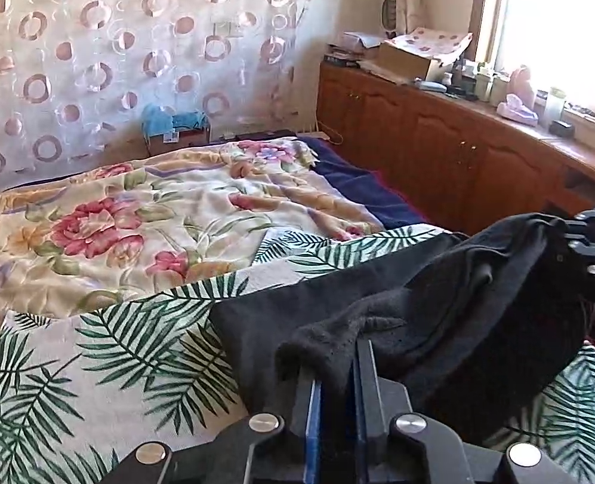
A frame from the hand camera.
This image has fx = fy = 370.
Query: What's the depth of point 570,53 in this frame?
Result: Around 1.195 m.
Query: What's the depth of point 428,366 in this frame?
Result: Around 0.154 m.
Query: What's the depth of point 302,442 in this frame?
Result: Around 0.074 m.
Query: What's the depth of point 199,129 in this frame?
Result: Around 1.711 m.
